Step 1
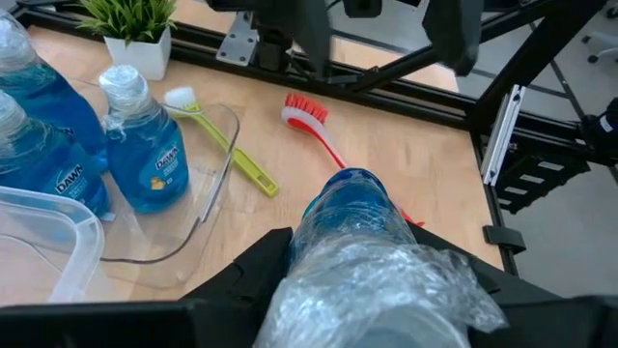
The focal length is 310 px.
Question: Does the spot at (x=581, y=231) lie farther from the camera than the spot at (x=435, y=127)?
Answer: yes

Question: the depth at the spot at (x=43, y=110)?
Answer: 10.6 in

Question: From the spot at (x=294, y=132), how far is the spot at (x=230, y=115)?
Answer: 3.7 in

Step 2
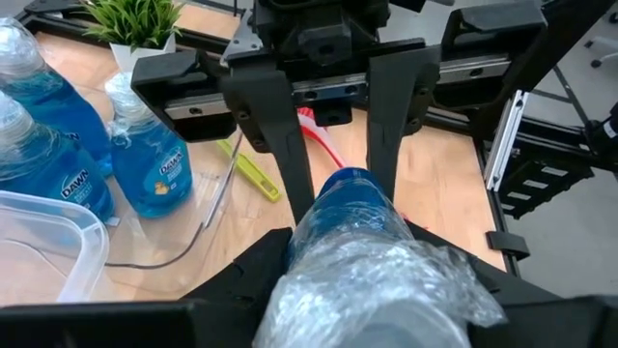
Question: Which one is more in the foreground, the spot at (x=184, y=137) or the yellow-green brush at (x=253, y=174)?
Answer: the spot at (x=184, y=137)

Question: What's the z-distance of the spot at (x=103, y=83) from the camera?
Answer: 17.5 in

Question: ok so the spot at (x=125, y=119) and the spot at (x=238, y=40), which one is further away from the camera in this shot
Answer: the spot at (x=238, y=40)

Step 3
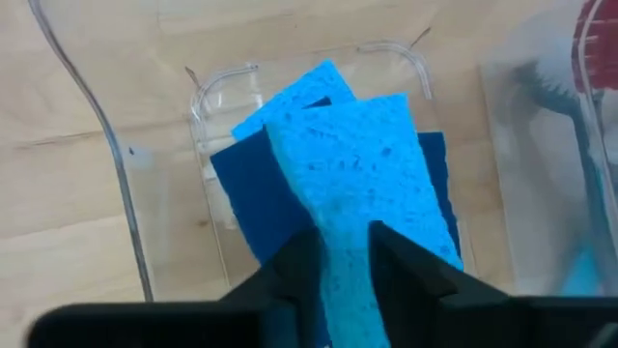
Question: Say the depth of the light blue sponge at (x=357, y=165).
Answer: 4.4 in

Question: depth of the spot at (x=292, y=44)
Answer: 7.4 in

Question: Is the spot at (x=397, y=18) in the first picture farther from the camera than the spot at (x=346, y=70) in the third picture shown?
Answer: yes

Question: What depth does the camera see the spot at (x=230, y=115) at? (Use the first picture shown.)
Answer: 17.5 in

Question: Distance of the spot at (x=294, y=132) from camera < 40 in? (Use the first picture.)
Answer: yes

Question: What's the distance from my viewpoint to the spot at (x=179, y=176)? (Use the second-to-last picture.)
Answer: 12.7 in

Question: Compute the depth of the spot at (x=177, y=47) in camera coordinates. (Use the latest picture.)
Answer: 6.9 in

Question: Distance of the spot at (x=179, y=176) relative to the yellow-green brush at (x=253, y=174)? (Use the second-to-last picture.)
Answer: 3.8 in

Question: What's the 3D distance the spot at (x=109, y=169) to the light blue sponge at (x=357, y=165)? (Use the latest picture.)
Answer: 5.4 in

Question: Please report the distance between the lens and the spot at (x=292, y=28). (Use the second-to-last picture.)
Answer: 5.4 in

